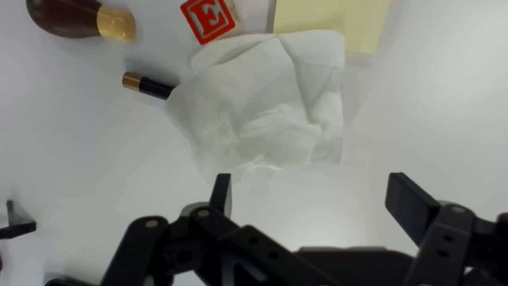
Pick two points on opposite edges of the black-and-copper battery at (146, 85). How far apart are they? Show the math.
True span: about 4.2 cm
Edges: (122, 77), (170, 93)
Span in the image = sqrt((170 - 122)^2 + (93 - 77)^2) = 51 px
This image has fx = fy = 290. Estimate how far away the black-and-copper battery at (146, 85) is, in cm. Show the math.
Distance = focal length * true span / span in the image = 290 * 4.2 / 51 = 23.9 cm
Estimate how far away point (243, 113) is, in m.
0.25
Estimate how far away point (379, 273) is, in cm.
8.6
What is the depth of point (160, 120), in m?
0.28
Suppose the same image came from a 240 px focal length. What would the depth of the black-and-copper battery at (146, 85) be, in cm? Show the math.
Distance = focal length * true span / span in the image = 240 * 4.2 / 51 = 19.8 cm
